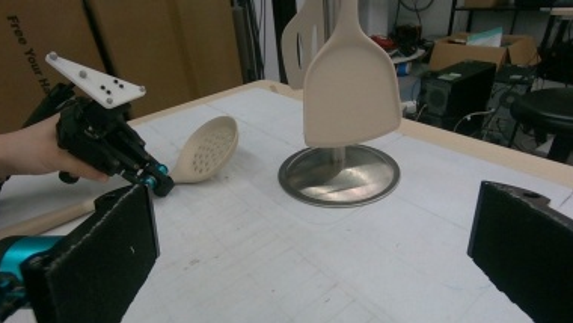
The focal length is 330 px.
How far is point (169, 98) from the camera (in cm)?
192.3
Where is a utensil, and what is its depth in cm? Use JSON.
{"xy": [210, 147], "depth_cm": 46.0}
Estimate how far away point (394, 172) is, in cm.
38.8
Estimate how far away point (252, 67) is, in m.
2.21
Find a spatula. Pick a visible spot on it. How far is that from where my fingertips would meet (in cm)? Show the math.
Where the fingertips would meet: at (303, 199), depth ≈ 11.2 cm
Spatula: at (352, 94), depth ≈ 30.6 cm
Forward = object depth − fingertip depth = 30.6 − 11.2 = 19.4 cm
Right of the fingertips ≈ 6.1 cm
Down from the fingertips ≈ -8.7 cm
Distance = √(forward² + right² + down²) = √(19.4² + 6.1² + (-8.7)²) = 22.1 cm
